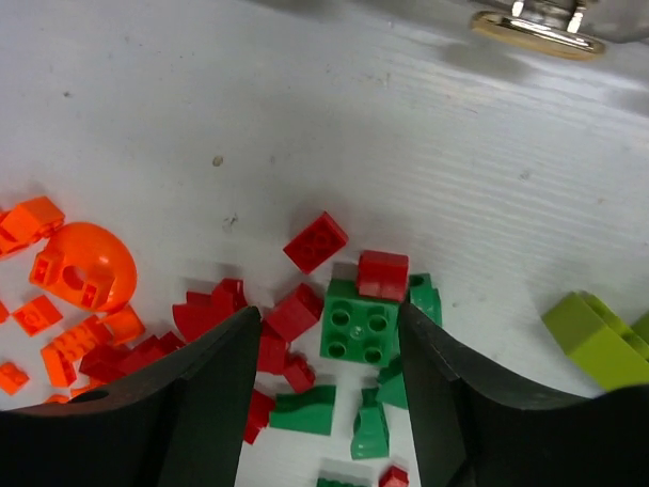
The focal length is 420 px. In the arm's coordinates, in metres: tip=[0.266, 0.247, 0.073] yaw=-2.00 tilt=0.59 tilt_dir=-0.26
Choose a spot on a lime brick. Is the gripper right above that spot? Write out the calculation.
Lime brick: pixel (591, 335)
Going straight down, the gripper lands at: (344, 270)
Gap right in the image ~ 0.099 m
Gap up in the image ~ -0.014 m
Image right, in the arm's axes = (cos(yaw), sin(yaw)) = (cos(-2.00), sin(-2.00)) = (-0.416, -0.909)
Image up, in the arm's axes = (-sin(yaw), cos(yaw)) = (0.909, -0.416)
Move = gap right * image right + gap up * image up = 0.099 * (-0.416, -0.909) + (-0.014) * (0.909, -0.416) = (-0.054, -0.084) m
Target = tip + move = (0.266, 0.247) + (-0.054, -0.084) = (0.212, 0.163) m
Distance to move = sqrt((-0.054)**2 + (-0.084)**2) = 0.100 m
Lined up (within 0.02 m)? 0.100 >= 0.02, so no
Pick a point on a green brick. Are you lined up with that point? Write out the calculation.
Green brick: pixel (359, 325)
Going straight down, the gripper lands at: (344, 270)
Gap right in the image ~ 0.008 m
Gap up in the image ~ -0.018 m
Image right, in the arm's axes = (cos(yaw), sin(yaw)) = (cos(-2.00), sin(-2.00)) = (-0.416, -0.909)
Image up, in the arm's axes = (-sin(yaw), cos(yaw)) = (0.909, -0.416)
Move = gap right * image right + gap up * image up = 0.008 * (-0.416, -0.909) + (-0.018) * (0.909, -0.416) = (-0.020, 0.000) m
Target = tip + move = (0.266, 0.247) + (-0.020, 0.000) = (0.246, 0.247) m
Distance to move = sqrt((-0.020)**2 + 0.000**2) = 0.02000 m
Lined up (within 0.02 m)? 0.02000 >= 0.02, so no
